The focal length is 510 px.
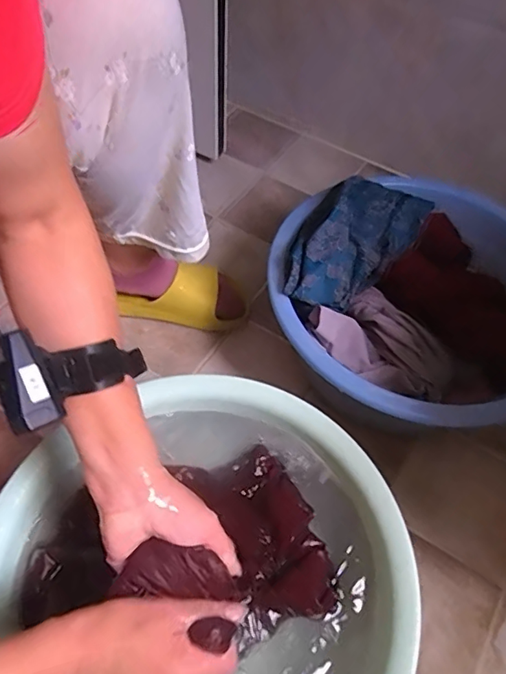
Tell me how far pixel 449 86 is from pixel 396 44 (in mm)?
110

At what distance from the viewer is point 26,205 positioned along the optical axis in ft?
1.148

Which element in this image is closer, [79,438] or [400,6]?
[79,438]

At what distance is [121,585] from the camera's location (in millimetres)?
387

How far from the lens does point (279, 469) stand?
1.779ft

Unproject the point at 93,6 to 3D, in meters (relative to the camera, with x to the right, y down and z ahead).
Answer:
(-0.098, -0.203, 0.313)

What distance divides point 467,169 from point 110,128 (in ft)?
2.410

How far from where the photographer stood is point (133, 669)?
34.6 centimetres

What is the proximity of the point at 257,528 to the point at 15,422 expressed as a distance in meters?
0.262

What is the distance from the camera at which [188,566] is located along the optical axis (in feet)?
1.281

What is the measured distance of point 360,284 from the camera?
23.91 inches

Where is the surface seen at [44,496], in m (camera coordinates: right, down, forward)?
(-0.205, 0.156, 0.500)

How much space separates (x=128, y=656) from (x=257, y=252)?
0.605 metres

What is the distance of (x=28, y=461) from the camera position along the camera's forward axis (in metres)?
0.490

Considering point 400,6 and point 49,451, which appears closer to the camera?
point 49,451

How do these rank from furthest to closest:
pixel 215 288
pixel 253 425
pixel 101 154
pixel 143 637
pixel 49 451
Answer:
pixel 215 288 > pixel 253 425 > pixel 49 451 > pixel 101 154 > pixel 143 637

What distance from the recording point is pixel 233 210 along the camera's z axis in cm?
89.0

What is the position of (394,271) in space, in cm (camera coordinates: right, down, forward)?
(17.2, -7.9, 62.0)

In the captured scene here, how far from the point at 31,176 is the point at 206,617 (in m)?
0.335

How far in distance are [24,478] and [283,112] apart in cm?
80.9

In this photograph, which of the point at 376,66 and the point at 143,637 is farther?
the point at 376,66

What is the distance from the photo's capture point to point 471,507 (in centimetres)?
61.4

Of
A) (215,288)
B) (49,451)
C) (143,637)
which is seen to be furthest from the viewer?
(215,288)
